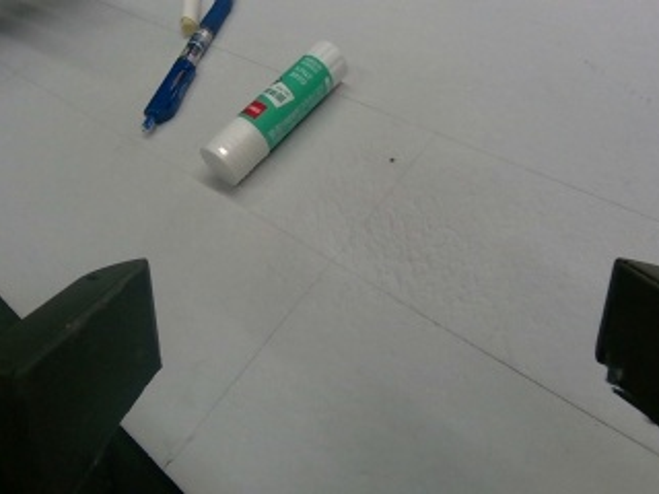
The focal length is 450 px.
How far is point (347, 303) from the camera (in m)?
0.196
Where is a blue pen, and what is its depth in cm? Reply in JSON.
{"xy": [180, 71], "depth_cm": 28.6}
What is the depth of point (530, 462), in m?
0.155
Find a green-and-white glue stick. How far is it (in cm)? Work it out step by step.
Position in the image: (274, 97)
Edge pixels: (259, 95), (292, 129)
Apparent size = sqrt((292 - 259)^2 + (129 - 95)^2) = 47 px
Real size: about 2.4 cm
Distance from the camera = focal length * real size / apparent size = 450 * 2.4 / 47 = 23.0 cm
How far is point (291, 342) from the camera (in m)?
0.191
